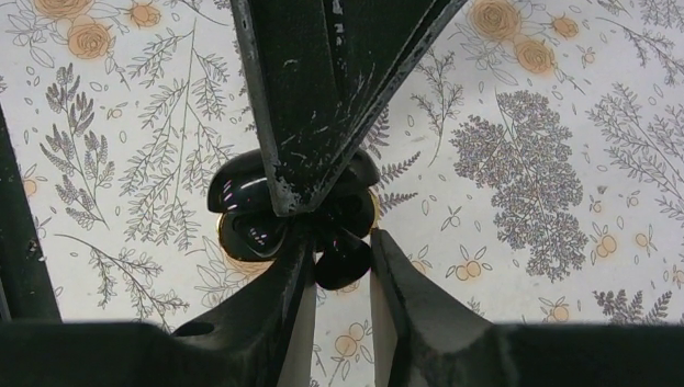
Q: What distance is there between the surface at (519,216) and the surface at (327,339)? (in m)
A: Approx. 0.146 meters
Q: Let me know the depth of the surface at (242,268). (in m)
A: Approx. 0.281 meters
Q: The surface at (632,97) and the surface at (350,271): distance? (in m)
A: Approx. 0.308 meters
Q: Is the surface at (49,110) further back in the scene than the surface at (350,271)?
A: Yes
